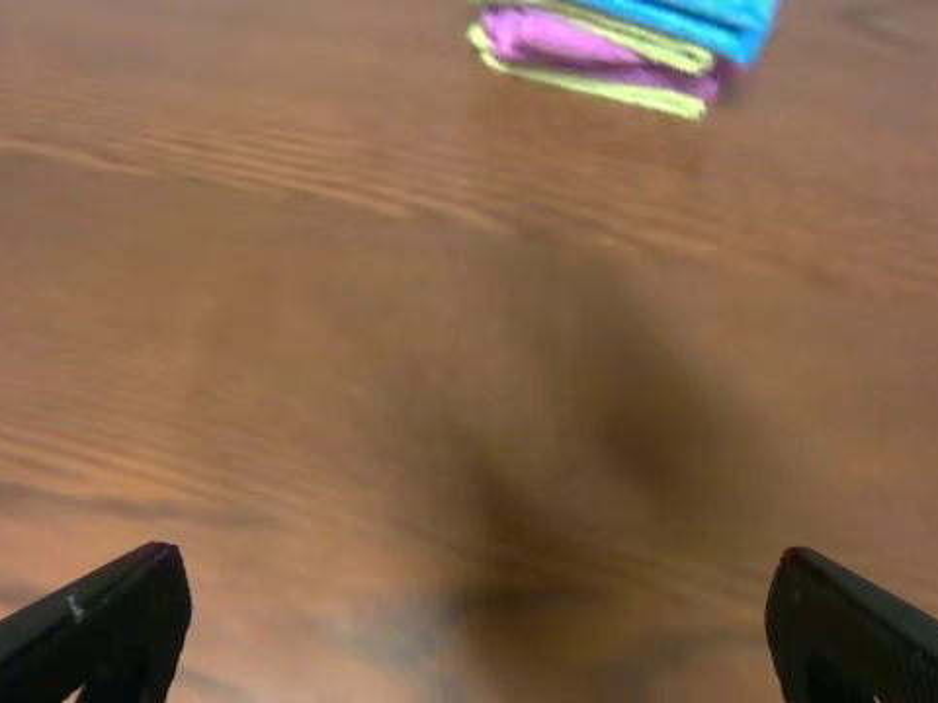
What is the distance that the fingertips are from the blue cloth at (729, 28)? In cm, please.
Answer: About 38 cm.
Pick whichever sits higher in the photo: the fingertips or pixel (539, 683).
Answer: The fingertips.
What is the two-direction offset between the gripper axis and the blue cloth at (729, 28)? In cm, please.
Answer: Right: 15 cm, up: 8 cm.
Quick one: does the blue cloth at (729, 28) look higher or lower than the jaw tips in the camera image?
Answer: Higher.
